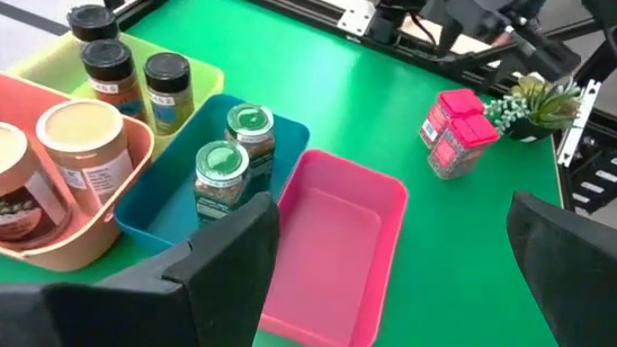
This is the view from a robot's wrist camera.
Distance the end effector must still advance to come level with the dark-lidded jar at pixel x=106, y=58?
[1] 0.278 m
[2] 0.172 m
1
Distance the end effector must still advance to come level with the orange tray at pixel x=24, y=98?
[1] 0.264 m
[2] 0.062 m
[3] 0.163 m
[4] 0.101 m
1
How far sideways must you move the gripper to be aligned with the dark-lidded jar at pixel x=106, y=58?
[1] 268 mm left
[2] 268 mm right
1
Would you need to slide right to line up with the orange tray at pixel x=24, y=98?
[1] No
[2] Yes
1
